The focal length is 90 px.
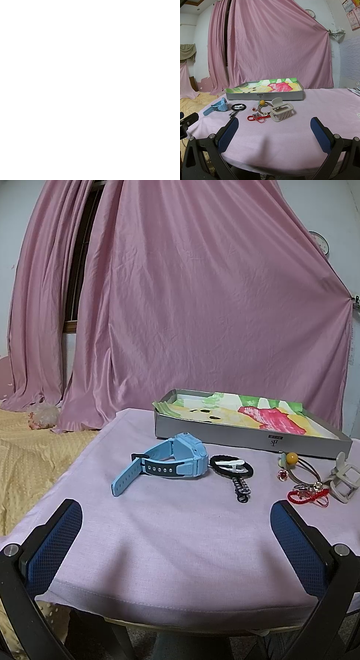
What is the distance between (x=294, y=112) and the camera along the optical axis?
23.7 cm

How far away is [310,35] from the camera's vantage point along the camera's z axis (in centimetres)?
91.3

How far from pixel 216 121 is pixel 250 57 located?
3.487 ft

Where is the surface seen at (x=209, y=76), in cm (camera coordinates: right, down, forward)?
(-141.1, -32.2, 161.1)

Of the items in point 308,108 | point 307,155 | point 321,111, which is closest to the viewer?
point 307,155

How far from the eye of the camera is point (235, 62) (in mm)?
1135

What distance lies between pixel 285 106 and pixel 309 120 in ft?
0.294

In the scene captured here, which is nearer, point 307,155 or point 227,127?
point 227,127

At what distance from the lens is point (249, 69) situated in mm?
1134

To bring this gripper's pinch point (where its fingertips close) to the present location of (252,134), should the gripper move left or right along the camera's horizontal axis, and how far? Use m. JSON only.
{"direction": "left", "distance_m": 0.047}

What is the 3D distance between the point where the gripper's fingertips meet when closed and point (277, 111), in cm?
10.1

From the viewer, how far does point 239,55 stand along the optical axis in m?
1.107

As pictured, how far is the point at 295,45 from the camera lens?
3.303 ft

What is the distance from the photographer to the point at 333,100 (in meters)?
0.266

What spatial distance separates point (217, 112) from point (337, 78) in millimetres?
1547

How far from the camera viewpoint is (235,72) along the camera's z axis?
1.135 m

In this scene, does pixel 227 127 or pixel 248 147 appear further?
pixel 248 147

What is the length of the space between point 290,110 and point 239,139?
143 mm

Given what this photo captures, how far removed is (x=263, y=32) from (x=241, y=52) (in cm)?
42.7

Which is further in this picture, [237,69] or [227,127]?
[237,69]

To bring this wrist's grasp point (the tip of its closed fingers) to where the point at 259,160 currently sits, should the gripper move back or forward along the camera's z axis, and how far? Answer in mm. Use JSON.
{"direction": "back", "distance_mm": 22}

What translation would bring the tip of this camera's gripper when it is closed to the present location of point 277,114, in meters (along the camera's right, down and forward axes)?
(0.012, 0.015, 0.067)

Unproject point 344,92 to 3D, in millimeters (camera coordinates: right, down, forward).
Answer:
(391, 6, 322)

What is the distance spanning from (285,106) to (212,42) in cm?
198.5

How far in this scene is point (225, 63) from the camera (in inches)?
54.37

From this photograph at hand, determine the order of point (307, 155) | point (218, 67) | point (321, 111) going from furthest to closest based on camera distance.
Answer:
point (218, 67) > point (321, 111) > point (307, 155)

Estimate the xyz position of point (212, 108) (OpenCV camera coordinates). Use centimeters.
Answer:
(-22.7, 6.8, 27.4)
